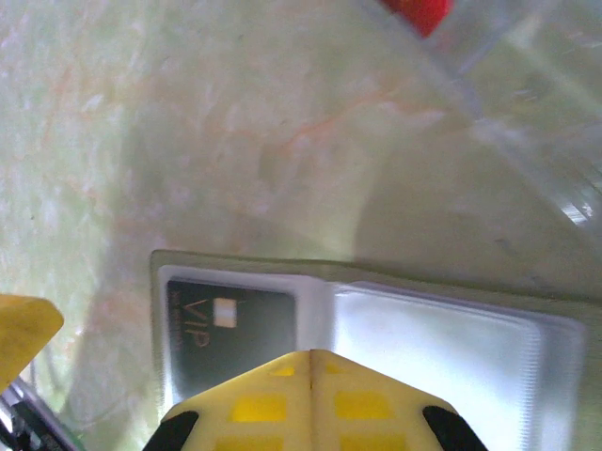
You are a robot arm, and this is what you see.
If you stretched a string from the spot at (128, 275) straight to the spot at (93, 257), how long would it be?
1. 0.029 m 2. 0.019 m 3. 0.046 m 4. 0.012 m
3. 0.046 m
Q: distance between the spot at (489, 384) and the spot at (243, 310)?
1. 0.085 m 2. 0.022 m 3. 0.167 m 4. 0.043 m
1. 0.085 m
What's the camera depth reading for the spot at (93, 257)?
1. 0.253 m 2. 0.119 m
1. 0.253 m
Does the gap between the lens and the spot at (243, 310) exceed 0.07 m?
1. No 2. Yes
2. Yes
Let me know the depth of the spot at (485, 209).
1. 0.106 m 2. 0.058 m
1. 0.106 m
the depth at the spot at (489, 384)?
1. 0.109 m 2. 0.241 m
1. 0.109 m
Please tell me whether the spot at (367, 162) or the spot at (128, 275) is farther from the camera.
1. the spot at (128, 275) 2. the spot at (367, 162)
1. the spot at (128, 275)
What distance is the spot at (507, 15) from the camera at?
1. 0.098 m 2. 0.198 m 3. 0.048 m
1. 0.098 m
